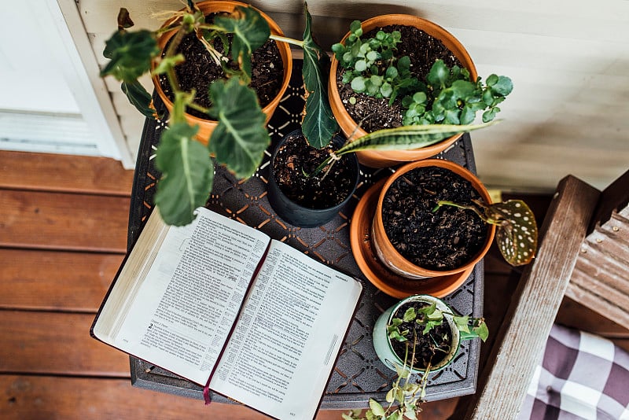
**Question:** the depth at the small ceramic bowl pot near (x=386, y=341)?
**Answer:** The camera is separated from the small ceramic bowl pot near (x=386, y=341) by 82.6cm.

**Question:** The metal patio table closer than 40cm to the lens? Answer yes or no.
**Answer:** No.

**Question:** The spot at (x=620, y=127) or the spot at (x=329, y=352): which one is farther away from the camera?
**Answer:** For the spot at (x=620, y=127) versus the spot at (x=329, y=352), the deeper object is the spot at (x=620, y=127).

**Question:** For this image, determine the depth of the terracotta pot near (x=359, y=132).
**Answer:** As far as I can tell, the terracotta pot near (x=359, y=132) is 78.9cm from the camera.

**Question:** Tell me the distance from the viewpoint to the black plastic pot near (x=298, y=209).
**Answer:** The black plastic pot near (x=298, y=209) is at a depth of 81.0cm.

